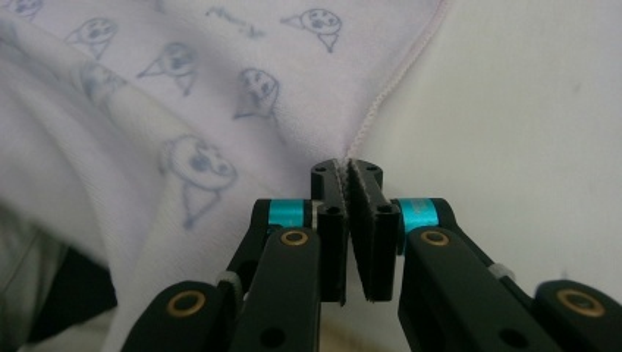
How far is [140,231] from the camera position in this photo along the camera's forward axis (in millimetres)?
107

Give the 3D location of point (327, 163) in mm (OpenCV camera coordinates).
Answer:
(5, -4, 100)

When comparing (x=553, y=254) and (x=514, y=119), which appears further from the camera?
(x=514, y=119)

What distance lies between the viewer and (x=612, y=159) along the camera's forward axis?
0.381 feet

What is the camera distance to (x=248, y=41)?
13.5 centimetres

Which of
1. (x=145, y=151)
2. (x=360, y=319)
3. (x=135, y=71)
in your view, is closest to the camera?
(x=360, y=319)

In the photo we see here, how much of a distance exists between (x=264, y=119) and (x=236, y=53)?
3.5 centimetres

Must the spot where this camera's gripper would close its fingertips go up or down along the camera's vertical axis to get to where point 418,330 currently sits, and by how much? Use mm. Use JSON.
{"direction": "down", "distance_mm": 26}

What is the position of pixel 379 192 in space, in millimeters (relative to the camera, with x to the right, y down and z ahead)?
(17, 4, 81)

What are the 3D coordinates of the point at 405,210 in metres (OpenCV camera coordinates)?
(0.023, 0.009, 0.078)

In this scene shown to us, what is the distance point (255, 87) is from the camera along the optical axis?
0.407 feet

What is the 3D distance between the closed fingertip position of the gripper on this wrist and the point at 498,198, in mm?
58

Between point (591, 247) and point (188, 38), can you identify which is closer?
point (591, 247)

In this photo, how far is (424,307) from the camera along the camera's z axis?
0.204ft

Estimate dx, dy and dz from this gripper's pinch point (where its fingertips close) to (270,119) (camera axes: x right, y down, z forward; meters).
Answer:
(-0.024, -0.027, 0.005)

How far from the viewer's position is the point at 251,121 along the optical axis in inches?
4.77

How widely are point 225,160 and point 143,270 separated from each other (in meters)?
0.043

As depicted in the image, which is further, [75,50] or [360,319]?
[75,50]

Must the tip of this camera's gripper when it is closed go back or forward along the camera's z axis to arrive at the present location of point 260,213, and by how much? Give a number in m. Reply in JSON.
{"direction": "back", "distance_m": 0.030}

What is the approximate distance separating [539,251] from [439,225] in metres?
0.056

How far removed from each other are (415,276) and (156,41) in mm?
151

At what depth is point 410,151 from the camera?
0.380ft

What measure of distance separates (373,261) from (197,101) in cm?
9.5

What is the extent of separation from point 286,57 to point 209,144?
48mm

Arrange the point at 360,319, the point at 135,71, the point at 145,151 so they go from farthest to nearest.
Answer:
the point at 135,71 → the point at 145,151 → the point at 360,319

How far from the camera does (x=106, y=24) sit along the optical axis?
0.542 feet

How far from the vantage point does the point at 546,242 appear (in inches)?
4.17
